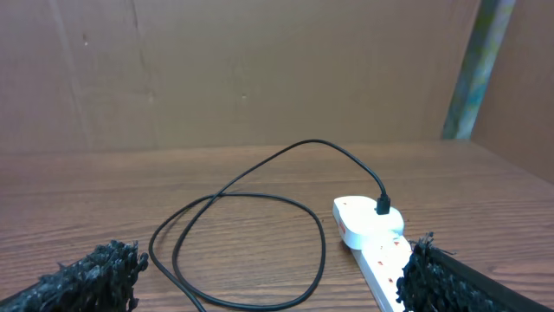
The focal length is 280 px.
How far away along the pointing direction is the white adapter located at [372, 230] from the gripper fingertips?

0.17 m

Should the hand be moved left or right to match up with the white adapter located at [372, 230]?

right

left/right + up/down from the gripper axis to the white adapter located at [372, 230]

right 0.11 m, then down 0.13 m

